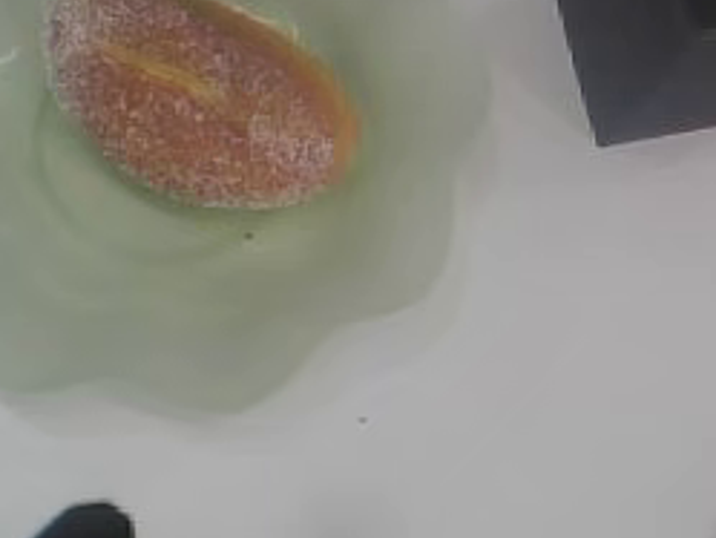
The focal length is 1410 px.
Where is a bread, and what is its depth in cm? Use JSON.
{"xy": [191, 96], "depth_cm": 46.1}
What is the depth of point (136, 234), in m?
0.505
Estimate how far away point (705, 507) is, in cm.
51.4
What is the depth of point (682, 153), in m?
0.554
